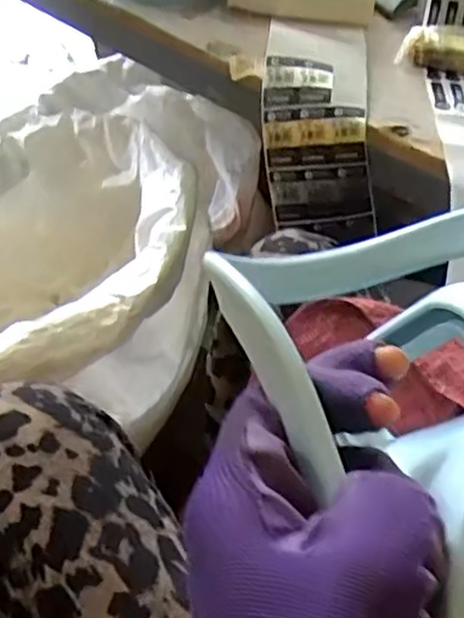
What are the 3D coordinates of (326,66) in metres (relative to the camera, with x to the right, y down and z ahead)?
(0.090, -0.231, 0.664)

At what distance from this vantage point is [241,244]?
102.4 cm

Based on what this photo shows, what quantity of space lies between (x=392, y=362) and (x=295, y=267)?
104 millimetres

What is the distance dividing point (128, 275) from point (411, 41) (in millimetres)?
367

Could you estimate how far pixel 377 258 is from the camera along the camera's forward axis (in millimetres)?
329

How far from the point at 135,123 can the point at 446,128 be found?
1.073ft

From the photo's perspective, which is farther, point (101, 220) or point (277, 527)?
point (101, 220)

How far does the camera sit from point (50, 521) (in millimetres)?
391

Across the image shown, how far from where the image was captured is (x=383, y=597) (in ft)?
0.493

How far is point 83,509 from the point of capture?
397 millimetres

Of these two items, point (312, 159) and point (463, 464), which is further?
point (312, 159)

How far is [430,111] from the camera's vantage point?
0.639 m

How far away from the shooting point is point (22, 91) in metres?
1.748

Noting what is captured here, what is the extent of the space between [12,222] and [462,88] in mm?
514

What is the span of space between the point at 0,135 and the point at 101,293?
0.841 ft

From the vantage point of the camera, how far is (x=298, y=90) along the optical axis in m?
0.650

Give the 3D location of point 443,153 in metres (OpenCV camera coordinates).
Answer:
(0.182, -0.133, 0.588)

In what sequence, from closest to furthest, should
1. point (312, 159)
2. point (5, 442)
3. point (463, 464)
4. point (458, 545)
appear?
point (458, 545)
point (463, 464)
point (5, 442)
point (312, 159)

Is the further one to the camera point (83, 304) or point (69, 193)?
point (69, 193)

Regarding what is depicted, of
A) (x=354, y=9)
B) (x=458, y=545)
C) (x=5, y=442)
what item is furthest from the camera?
(x=354, y=9)

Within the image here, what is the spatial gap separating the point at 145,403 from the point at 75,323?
114 millimetres

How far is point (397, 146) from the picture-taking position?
0.611m

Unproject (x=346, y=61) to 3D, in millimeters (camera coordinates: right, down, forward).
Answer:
(111, -238, 671)
